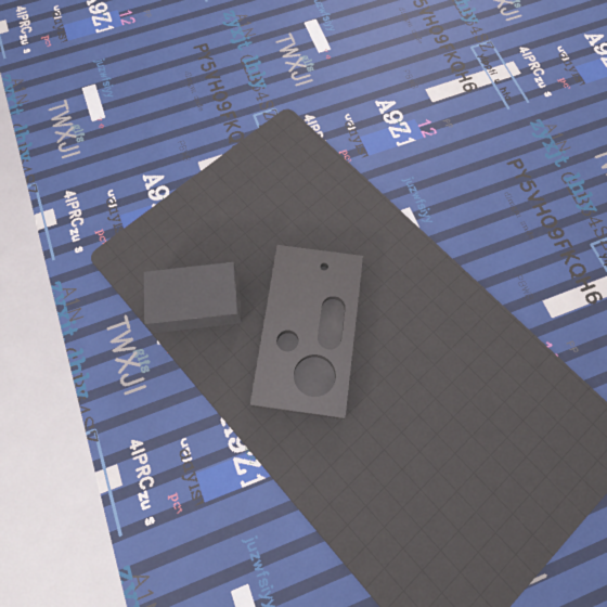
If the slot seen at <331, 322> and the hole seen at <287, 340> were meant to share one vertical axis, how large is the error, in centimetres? 4.9
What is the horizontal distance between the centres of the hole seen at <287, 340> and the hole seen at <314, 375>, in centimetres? 4.5
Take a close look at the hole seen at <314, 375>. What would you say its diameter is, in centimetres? 4.2
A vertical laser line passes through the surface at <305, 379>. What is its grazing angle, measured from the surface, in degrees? 90
